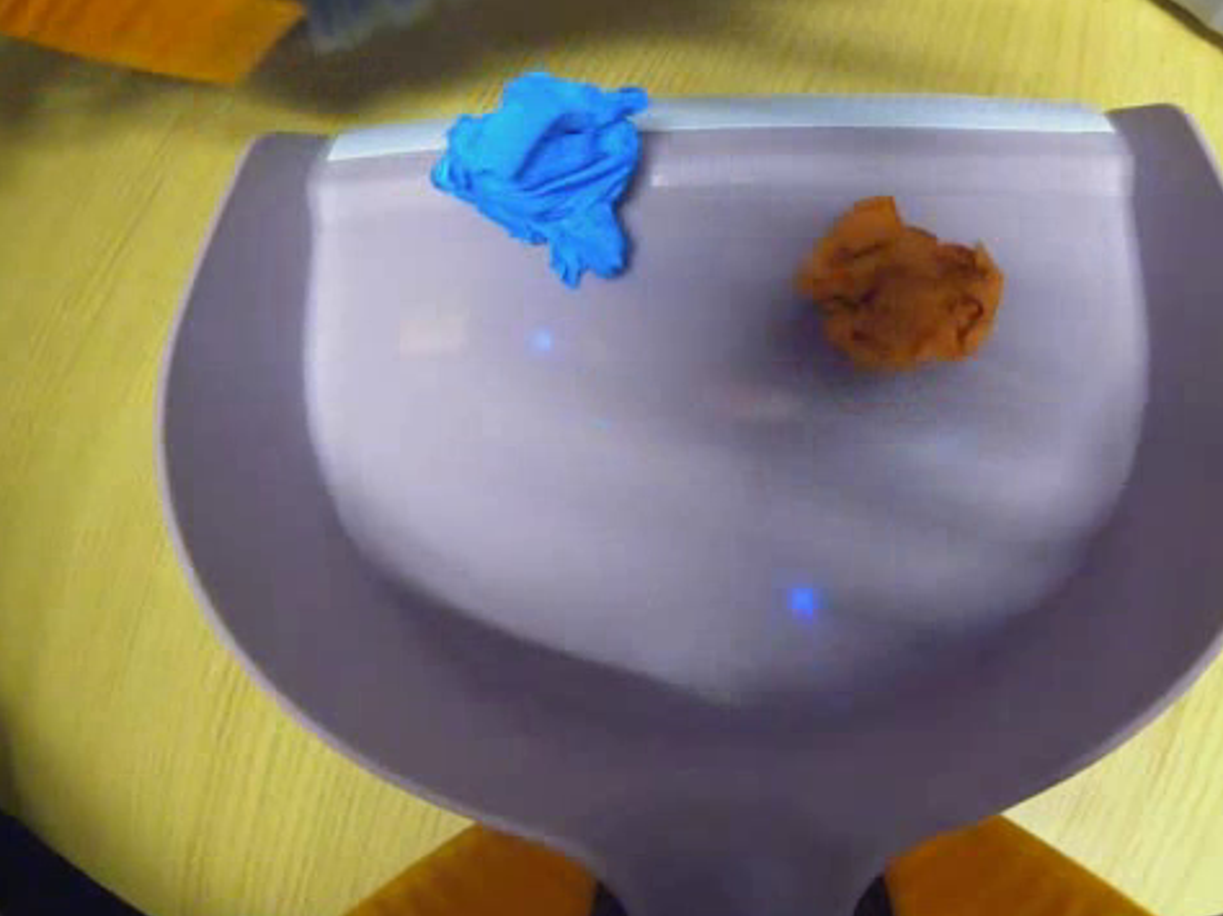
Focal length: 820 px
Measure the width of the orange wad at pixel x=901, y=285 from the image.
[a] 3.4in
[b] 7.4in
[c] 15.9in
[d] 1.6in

d

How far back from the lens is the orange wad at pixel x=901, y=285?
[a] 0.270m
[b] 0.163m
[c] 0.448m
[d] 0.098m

b

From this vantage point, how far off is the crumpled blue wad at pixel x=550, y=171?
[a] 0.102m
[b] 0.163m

b

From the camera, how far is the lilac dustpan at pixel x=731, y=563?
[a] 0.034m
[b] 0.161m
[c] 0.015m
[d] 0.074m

b

